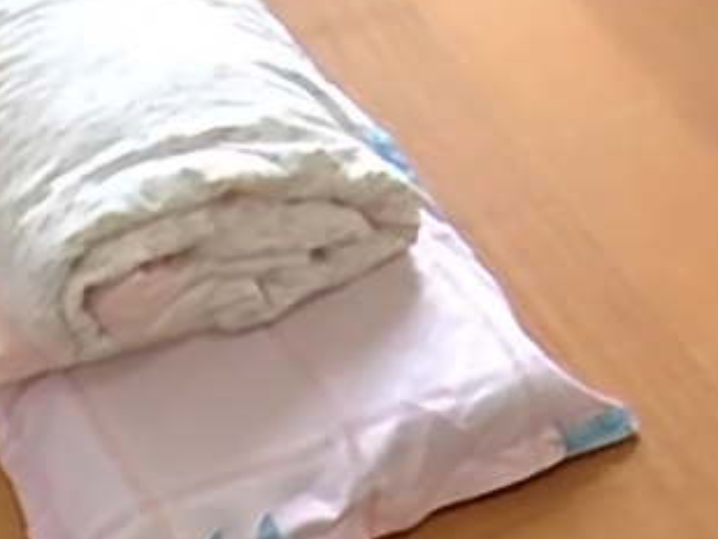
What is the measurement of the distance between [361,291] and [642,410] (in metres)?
0.273

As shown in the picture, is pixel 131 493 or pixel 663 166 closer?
pixel 131 493

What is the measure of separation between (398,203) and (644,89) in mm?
508

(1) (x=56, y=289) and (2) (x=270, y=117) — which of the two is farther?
(2) (x=270, y=117)

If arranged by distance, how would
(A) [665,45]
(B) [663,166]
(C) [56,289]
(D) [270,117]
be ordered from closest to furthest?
(C) [56,289]
(D) [270,117]
(B) [663,166]
(A) [665,45]

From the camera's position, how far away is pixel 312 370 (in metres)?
1.113

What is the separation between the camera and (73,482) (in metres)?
1.037

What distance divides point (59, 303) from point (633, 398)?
519 mm

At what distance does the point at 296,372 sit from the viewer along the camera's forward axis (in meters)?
1.111

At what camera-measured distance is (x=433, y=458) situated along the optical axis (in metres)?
1.088

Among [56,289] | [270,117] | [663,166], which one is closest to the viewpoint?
[56,289]

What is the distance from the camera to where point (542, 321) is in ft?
4.311

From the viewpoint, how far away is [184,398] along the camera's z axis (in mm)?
1081

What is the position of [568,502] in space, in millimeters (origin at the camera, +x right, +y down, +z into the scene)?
(176, 196, 1154)

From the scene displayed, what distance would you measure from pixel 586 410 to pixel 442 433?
15.1cm

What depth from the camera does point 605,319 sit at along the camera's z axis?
1315 millimetres

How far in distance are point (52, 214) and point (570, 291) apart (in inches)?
21.37

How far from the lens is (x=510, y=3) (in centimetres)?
170.5

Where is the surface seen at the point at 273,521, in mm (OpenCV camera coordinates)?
(-64, 188, 1033)

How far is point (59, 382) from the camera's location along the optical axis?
42.53 inches

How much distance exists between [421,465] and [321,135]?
0.277 m

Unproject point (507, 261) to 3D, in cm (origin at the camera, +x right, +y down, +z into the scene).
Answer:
(14.7, -0.8, 136.8)
